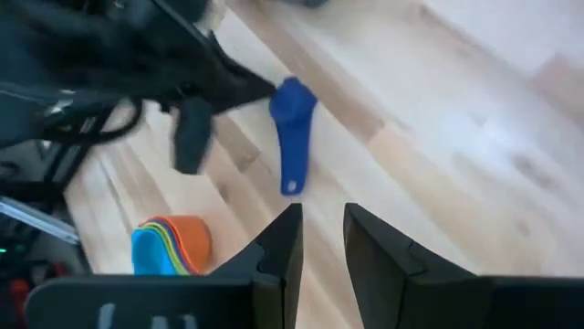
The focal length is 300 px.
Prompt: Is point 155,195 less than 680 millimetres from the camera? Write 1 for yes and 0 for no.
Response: 1

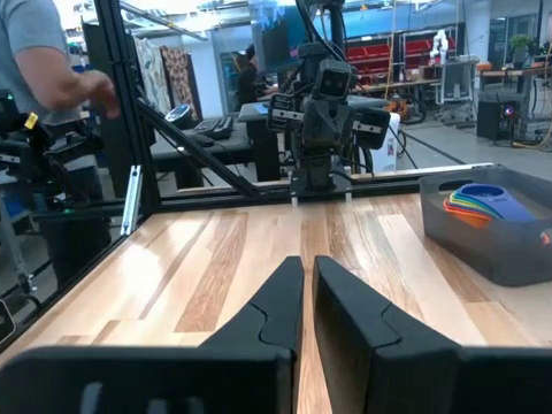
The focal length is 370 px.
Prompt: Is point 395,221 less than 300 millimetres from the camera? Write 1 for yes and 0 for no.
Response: 0

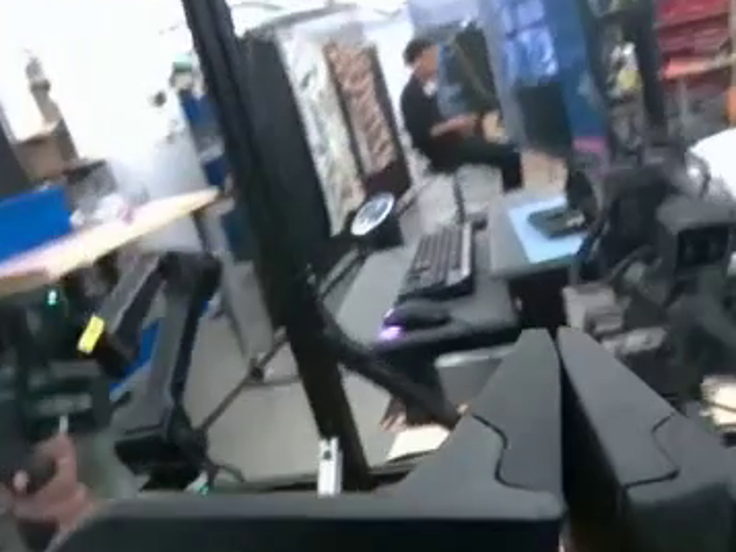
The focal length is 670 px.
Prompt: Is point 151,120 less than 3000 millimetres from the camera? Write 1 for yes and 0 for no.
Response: 0

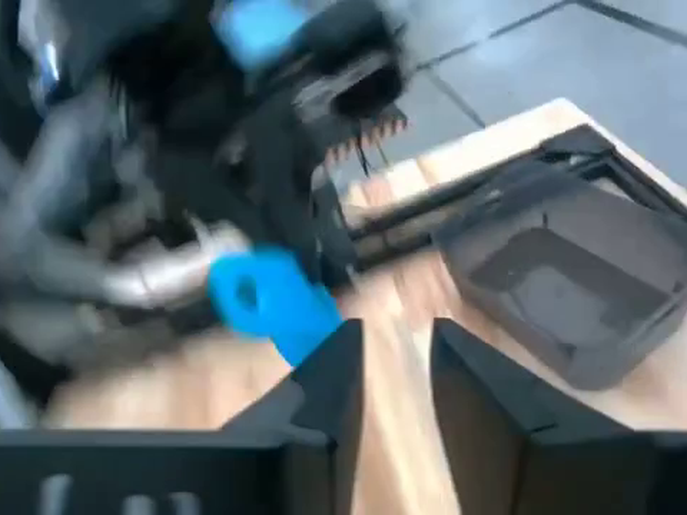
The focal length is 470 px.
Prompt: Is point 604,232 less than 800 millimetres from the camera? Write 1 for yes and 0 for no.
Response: 1

